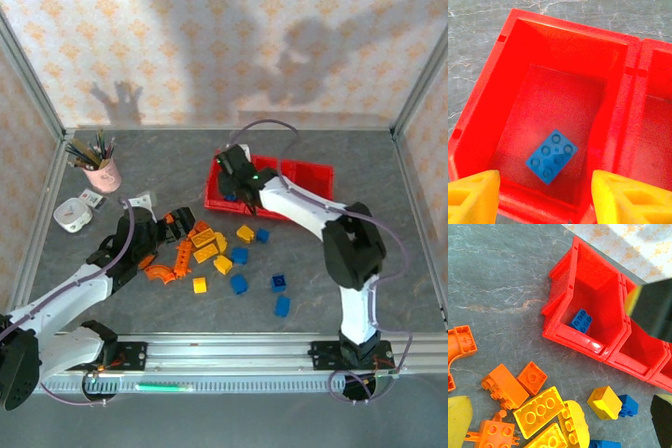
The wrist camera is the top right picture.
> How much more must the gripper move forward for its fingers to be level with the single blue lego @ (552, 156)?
7.7 cm
